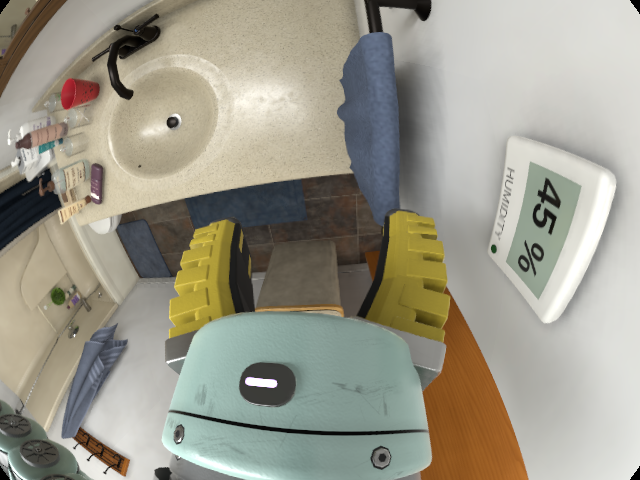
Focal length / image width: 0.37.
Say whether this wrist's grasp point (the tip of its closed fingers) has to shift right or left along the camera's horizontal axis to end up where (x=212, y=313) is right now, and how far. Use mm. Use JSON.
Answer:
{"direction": "left", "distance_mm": 30}

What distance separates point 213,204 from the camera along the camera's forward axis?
1514 mm

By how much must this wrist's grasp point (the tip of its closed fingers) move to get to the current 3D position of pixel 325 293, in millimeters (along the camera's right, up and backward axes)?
(32, -274, -1085)

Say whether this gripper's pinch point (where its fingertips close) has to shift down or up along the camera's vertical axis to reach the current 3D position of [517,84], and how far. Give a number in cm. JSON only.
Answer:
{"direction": "up", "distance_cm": 9.4}

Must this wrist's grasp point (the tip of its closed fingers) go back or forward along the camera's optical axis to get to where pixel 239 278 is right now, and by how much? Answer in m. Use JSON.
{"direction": "back", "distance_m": 0.030}

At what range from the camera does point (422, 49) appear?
0.177m

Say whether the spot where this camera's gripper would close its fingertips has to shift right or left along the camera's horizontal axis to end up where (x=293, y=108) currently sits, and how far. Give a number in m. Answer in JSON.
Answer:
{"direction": "left", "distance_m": 0.060}

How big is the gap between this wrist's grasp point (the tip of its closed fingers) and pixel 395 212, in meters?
0.044

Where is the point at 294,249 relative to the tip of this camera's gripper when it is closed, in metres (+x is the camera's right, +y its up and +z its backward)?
(-0.169, -0.061, -1.480)

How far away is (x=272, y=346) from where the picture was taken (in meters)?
0.039

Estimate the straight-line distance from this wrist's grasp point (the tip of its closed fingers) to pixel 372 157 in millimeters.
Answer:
152

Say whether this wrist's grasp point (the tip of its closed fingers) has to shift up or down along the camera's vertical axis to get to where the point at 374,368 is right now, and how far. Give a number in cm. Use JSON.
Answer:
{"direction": "down", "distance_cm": 2.0}

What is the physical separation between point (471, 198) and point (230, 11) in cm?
66.5

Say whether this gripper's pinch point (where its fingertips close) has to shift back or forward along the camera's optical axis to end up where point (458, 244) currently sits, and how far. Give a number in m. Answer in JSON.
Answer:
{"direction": "forward", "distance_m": 0.079}

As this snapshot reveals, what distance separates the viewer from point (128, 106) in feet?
1.620

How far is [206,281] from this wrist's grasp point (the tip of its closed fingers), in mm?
56

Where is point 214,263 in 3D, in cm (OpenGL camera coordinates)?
(-4.2, -0.9, -8.7)

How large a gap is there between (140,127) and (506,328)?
988 mm

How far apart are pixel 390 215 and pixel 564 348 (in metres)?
0.124

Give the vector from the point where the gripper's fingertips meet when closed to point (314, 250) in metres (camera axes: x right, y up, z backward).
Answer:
(-0.033, -0.066, -1.447)
